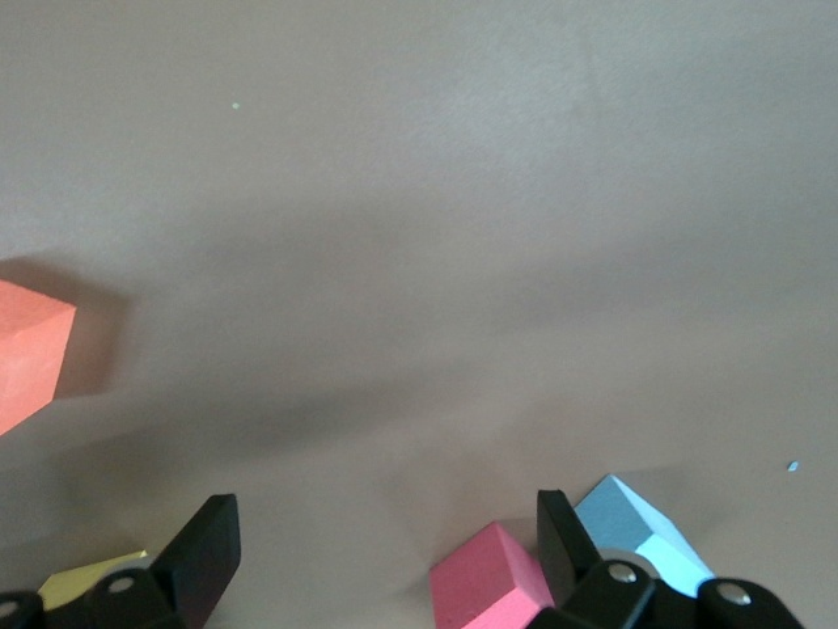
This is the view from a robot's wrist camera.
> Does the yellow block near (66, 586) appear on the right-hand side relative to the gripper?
no
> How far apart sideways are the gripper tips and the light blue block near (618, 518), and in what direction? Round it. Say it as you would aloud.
thirteen centimetres right
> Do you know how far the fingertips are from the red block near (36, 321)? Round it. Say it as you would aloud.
twenty-one centimetres
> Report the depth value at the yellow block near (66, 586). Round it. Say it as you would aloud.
thirty-one centimetres
